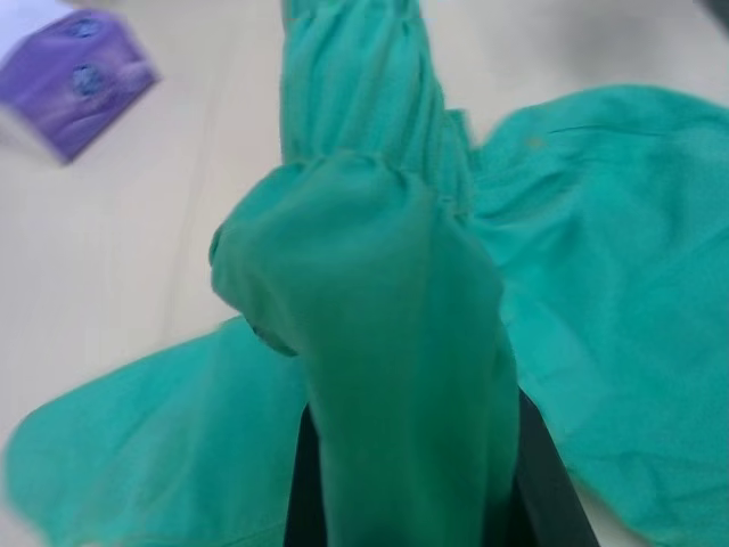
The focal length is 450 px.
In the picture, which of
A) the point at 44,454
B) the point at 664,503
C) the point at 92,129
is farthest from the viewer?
the point at 92,129

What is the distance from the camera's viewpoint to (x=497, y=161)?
24.4cm

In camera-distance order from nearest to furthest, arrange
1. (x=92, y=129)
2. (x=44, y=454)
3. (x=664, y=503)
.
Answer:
1. (x=664, y=503)
2. (x=44, y=454)
3. (x=92, y=129)

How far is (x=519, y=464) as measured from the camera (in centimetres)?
6.2

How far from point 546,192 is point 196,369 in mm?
197

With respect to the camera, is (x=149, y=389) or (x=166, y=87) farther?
(x=166, y=87)

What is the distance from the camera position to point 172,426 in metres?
0.204

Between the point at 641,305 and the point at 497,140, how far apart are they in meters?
0.115

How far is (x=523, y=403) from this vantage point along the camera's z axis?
2.76 inches

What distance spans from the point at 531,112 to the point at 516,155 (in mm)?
32

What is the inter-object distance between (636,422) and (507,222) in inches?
4.09

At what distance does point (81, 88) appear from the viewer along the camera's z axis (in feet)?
1.173

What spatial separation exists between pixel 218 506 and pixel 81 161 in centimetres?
31.5

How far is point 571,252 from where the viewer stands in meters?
0.218

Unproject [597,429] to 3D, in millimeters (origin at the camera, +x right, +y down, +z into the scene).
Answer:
(94, 62, 181)

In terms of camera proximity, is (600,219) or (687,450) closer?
(687,450)

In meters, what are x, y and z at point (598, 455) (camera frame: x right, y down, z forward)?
(0.092, 0.071, 0.175)

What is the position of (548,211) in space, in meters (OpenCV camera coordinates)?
(0.091, -0.032, 0.223)

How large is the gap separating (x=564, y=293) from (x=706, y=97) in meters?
0.184

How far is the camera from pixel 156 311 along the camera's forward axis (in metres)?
0.268

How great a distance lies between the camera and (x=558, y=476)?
0.060m

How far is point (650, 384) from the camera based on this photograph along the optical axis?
188 mm

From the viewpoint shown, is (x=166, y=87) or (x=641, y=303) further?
(x=166, y=87)
